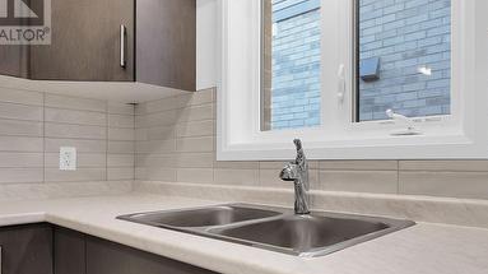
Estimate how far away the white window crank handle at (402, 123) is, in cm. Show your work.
Opposite edges: (386, 110), (420, 133)
Actual size ≈ 13.7 cm
Apparent size = √((420 - 386)² + (133 - 110)²) = 41 px
Focal length ≈ 360 px
Depth = focal length × actual size / apparent size = 360 × 13.7 / 41 = 120.3 cm
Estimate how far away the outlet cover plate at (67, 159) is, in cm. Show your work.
Opposite edges: (68, 146), (68, 170)
Actual size ≈ 11.9 cm
Apparent size = 170 - 146 = 24 px
Depth = focal length × actual size / apparent size = 360 × 11.9 / 24 = 178.5 cm
